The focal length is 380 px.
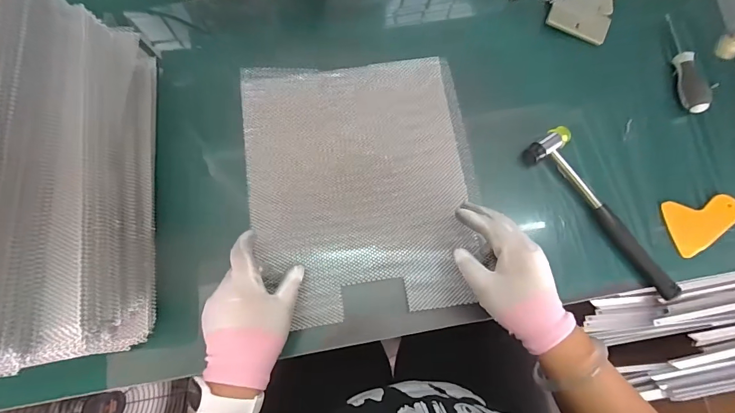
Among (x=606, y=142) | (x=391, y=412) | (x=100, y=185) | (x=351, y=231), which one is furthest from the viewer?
(x=606, y=142)

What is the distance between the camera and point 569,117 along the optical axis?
0.830 metres

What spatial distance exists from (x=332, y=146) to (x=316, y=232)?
0.367 feet

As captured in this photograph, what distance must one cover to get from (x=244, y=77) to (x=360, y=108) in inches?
5.95

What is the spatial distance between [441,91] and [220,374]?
41.9 cm

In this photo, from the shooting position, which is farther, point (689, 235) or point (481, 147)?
point (481, 147)

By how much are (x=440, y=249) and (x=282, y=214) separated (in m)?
0.191

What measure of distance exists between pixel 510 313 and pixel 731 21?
22.11 inches

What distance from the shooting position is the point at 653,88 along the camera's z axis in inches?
26.33

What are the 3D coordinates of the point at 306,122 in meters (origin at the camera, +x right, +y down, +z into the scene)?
(-0.078, -0.107, 0.487)

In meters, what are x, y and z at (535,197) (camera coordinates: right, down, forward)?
(0.437, -0.023, 0.996)

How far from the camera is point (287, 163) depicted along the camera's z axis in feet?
1.524

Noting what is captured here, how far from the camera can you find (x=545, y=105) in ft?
2.824

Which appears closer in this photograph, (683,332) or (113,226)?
(113,226)

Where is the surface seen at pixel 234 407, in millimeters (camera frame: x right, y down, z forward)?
(-120, 182, 346)

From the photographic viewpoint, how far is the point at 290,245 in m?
0.448

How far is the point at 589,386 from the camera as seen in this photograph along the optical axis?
35.9 centimetres

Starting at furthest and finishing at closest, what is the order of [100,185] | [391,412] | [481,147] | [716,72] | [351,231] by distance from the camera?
[481,147], [716,72], [351,231], [100,185], [391,412]

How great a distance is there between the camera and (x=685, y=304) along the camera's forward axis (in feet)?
2.007

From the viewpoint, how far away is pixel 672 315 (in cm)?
62.0

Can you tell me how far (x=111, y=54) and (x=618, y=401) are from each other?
62.9 centimetres

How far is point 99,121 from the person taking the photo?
0.399 m
